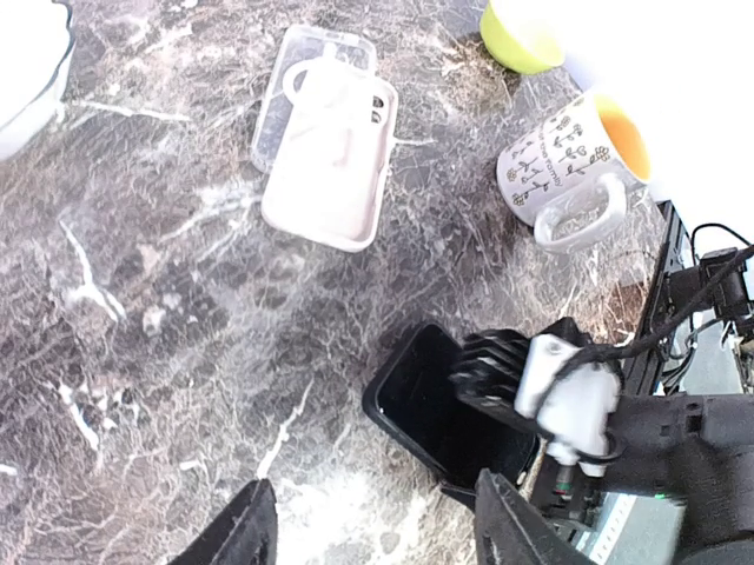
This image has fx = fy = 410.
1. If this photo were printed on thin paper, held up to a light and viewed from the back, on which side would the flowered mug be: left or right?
Left.
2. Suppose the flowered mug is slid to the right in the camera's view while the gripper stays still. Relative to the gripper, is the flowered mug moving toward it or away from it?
Away from it.
